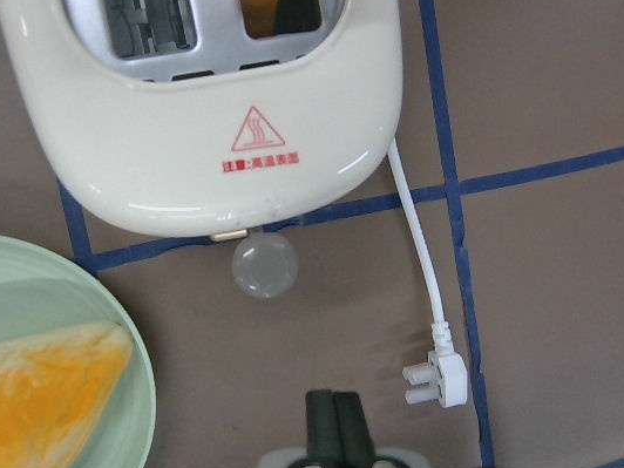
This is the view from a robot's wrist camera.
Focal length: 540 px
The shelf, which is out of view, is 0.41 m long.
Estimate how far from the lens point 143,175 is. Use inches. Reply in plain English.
Relative to the camera, point 143,175 sits at a depth of 6.7 inches.
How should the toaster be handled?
Avoid touching its top and metal parts, as they may be hot.
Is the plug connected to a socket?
No, it's unplugged
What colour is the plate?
Pale green
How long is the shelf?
0.41 m
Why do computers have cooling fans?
Fans carry heat away from parts such as the processor so they don't overheat.
